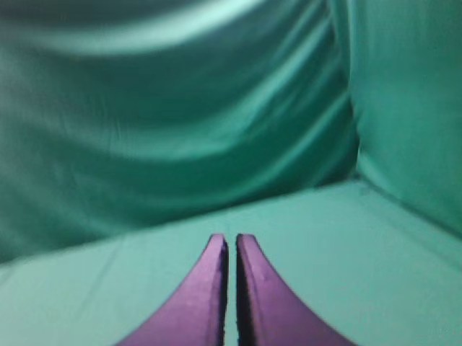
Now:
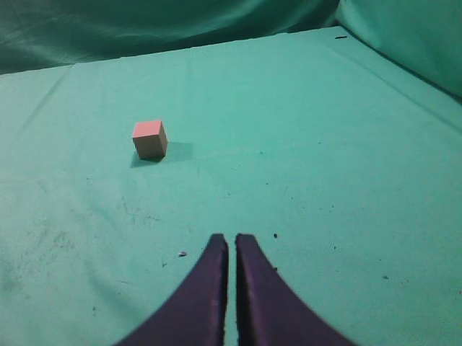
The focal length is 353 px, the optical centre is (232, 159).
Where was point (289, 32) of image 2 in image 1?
[314, 186]
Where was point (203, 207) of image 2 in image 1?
out of view
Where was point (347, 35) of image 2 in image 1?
[369, 190]
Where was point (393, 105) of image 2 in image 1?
[426, 259]
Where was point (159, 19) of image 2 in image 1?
[200, 189]
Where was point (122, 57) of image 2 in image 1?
[168, 223]
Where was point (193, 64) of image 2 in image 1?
[231, 226]
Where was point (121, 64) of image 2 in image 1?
[167, 231]
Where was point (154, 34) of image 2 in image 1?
[196, 202]
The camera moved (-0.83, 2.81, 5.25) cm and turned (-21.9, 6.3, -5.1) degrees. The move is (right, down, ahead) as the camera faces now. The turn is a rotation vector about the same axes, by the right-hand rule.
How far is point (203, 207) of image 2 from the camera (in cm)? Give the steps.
Same point in image 1: out of view, so can't triangulate
Estimated depth ≈ 32.9 cm
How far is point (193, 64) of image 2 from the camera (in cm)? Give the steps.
Same point in image 1: (231, 226)
Lens distortion: small
Without the rotation = (231, 226) rotated by (21.9, -6.3, 5.1) degrees = (192, 87)
Shift in y = 87 - 64 = 23 px
Pixels from centre = 87 - 159 = -72 px
Depth = (focal length * move down - pixels from centre * move ahead) / shift = (353 * 2.81 - (-72) * 5.25) / 23 = (991.93 - (-378)) / 23 = 1369.93 / 23 = 59.6 cm
